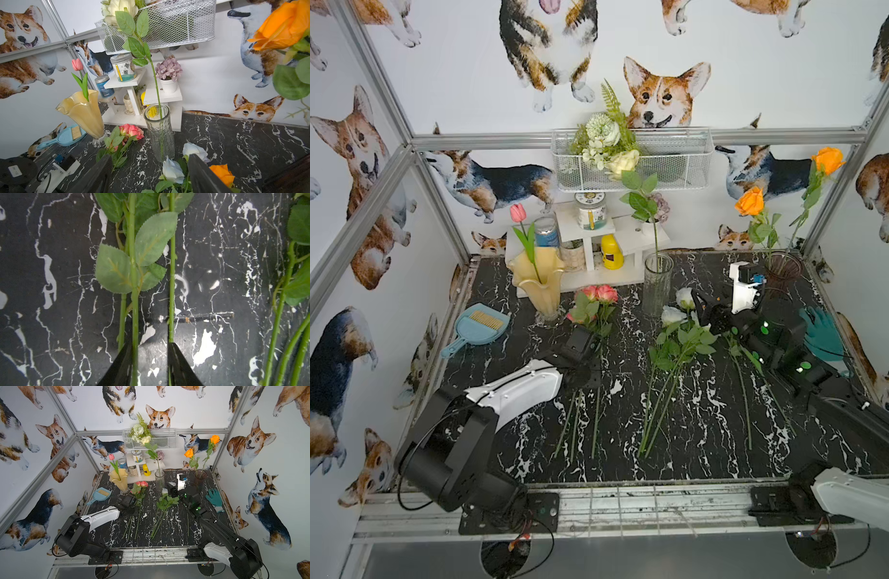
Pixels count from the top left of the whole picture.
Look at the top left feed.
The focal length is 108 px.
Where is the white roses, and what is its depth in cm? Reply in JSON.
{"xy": [173, 170], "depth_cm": 29.9}
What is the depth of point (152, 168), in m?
0.38
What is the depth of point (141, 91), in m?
0.62
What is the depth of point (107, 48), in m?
0.43
